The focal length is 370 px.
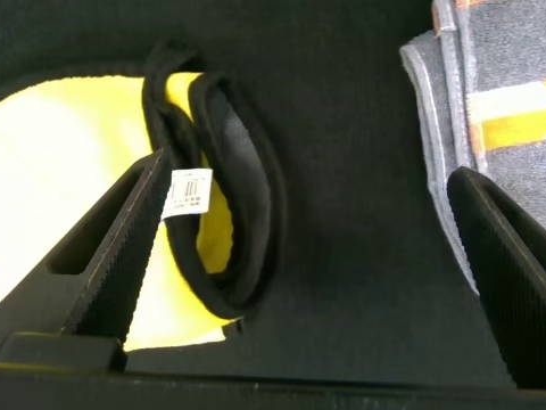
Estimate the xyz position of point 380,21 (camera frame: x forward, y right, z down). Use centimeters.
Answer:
(20.7, 6.1, -10.4)

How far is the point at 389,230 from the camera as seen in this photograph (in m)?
0.23

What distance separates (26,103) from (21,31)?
48 mm

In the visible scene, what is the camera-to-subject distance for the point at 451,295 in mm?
235

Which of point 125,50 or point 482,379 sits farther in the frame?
point 482,379

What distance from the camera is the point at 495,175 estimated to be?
0.617ft

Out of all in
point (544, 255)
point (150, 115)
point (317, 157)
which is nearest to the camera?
point (544, 255)

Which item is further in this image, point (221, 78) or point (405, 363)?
point (405, 363)

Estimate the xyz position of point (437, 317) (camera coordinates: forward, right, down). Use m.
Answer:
(0.237, 0.107, 0.073)

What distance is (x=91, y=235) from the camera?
0.09m

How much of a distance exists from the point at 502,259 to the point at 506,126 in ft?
0.41

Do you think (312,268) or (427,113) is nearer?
(427,113)

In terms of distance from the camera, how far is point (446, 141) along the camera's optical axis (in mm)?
192

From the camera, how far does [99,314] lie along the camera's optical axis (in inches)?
2.95

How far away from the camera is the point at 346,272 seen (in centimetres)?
23.2

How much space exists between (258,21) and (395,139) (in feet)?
0.34

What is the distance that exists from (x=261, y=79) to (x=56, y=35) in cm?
11.6

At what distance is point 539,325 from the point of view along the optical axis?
0.251 ft

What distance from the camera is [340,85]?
0.693ft

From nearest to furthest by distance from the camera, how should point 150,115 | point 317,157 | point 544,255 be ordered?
point 544,255 < point 150,115 < point 317,157

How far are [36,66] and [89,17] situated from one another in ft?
0.13

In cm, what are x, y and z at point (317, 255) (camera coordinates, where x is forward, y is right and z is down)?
(23.0, 2.8, 3.2)

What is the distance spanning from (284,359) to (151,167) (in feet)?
0.58
